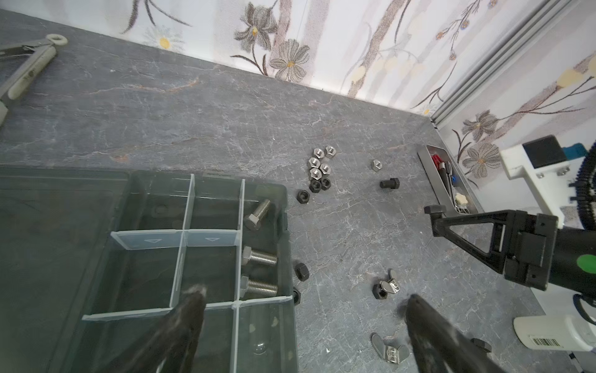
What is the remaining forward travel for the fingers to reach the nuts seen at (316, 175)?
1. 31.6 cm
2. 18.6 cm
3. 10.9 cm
1.
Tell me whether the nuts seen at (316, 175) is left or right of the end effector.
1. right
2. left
1.
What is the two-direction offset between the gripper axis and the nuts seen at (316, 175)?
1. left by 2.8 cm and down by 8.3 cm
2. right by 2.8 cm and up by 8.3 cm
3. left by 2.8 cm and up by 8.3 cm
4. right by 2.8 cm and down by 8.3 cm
4.
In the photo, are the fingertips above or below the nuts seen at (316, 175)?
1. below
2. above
1.
